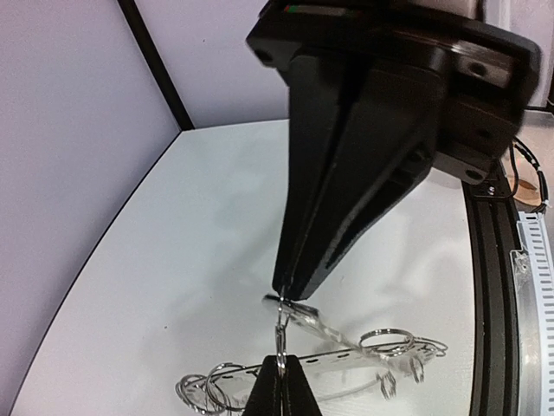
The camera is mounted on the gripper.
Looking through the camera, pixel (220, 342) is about 0.359 m away.
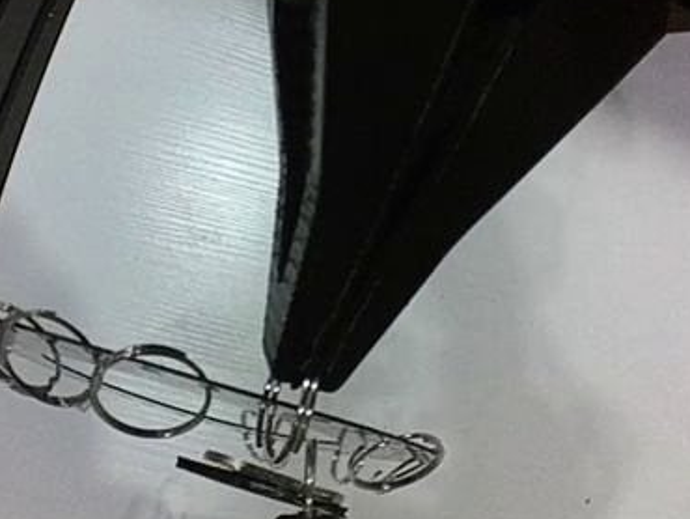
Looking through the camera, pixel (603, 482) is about 0.422 m away.
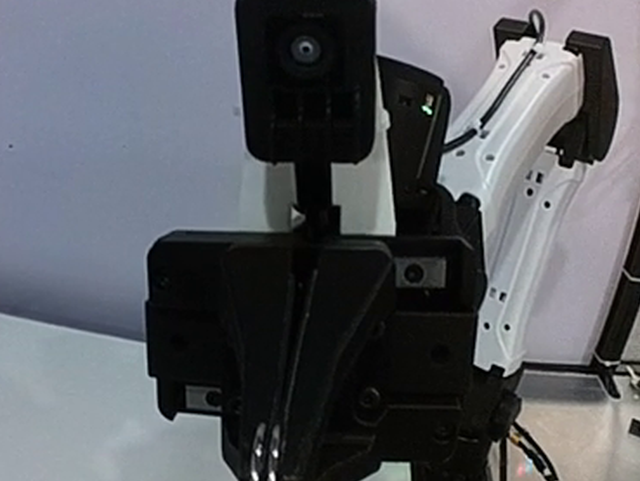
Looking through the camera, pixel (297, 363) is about 0.123 m away.
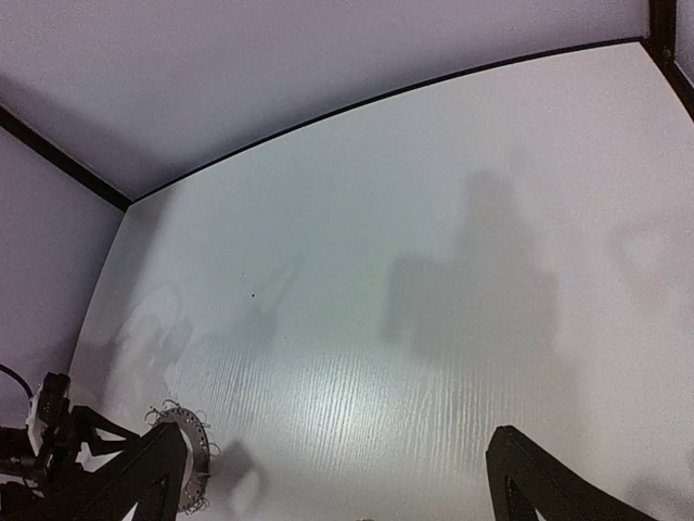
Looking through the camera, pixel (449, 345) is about 0.294 m away.
